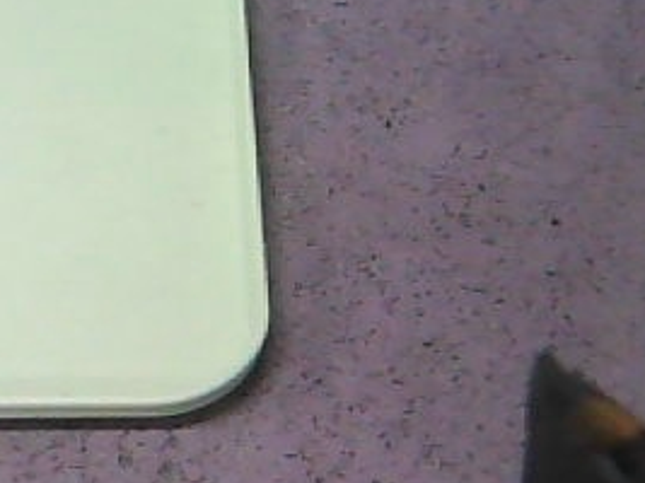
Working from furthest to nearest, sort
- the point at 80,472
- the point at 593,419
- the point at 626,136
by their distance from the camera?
the point at 626,136
the point at 80,472
the point at 593,419

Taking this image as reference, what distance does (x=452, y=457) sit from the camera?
333mm

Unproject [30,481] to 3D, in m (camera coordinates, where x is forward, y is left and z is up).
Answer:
(0.315, 0.077, -0.064)

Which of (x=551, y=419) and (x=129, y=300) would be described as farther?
(x=129, y=300)

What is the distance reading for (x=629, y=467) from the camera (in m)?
0.099

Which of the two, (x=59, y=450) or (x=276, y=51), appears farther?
(x=276, y=51)

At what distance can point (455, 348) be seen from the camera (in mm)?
360

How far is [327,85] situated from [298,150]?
0.133ft

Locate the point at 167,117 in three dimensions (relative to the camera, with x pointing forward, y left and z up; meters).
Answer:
(0.422, 0.055, 0.045)

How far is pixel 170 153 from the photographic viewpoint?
40.9 centimetres

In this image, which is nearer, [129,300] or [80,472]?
[80,472]

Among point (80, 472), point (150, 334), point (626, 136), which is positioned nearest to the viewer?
point (80, 472)

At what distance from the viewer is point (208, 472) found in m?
0.322

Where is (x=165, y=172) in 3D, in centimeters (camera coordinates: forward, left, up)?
(40.1, 5.3, 2.3)

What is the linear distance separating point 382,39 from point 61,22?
0.418 feet

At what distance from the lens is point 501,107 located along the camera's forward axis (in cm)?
44.5

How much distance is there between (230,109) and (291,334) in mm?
105

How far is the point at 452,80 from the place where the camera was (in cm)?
45.4

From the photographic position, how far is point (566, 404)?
0.112 m

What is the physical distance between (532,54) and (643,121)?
51mm

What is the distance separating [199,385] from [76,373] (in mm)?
37

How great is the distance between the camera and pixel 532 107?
0.446 meters

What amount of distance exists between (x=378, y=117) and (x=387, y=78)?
24 mm
